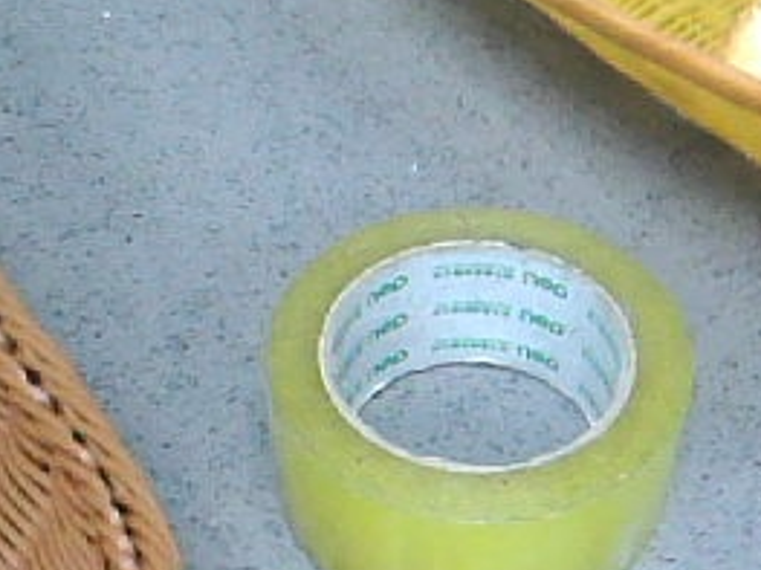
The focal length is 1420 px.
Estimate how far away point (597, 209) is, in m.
0.472
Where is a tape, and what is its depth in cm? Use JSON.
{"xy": [441, 542], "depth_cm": 33.8}
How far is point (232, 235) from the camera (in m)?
0.461
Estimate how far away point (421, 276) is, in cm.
39.5
